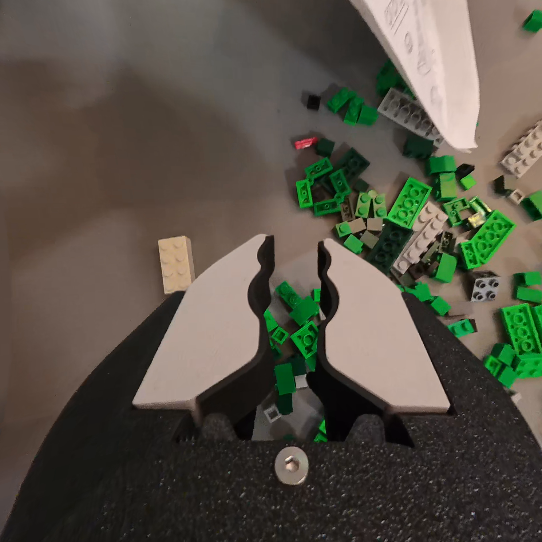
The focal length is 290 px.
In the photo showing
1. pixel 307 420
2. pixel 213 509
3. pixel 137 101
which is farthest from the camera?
pixel 137 101

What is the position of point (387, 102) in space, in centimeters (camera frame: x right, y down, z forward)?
(7.8, -11.1, 18.4)

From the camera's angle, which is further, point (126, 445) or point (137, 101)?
point (137, 101)

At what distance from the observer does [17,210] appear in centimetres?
19.5

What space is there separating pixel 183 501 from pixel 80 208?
194 millimetres

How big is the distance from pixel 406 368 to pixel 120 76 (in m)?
0.241

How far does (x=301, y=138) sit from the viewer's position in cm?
19.0

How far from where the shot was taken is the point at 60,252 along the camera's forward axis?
0.191 m

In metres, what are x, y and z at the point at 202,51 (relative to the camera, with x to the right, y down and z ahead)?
(-0.045, -0.149, 0.200)

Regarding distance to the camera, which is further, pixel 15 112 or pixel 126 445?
pixel 15 112

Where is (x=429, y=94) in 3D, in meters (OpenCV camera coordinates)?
(0.074, -0.082, 0.128)

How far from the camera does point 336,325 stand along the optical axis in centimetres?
8.1

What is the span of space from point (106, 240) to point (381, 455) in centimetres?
19.1

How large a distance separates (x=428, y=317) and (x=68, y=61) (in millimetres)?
266

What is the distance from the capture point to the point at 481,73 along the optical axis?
18.7 cm

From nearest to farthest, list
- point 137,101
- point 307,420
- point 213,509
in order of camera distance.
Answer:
point 213,509, point 307,420, point 137,101

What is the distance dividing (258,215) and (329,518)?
0.160 meters

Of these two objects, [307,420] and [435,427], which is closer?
[435,427]

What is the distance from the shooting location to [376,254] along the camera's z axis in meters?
0.171

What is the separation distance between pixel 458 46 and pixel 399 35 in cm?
9.1

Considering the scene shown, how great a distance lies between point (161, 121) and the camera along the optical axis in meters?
0.196

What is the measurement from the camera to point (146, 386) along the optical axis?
0.069 m

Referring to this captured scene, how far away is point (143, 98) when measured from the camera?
199 mm
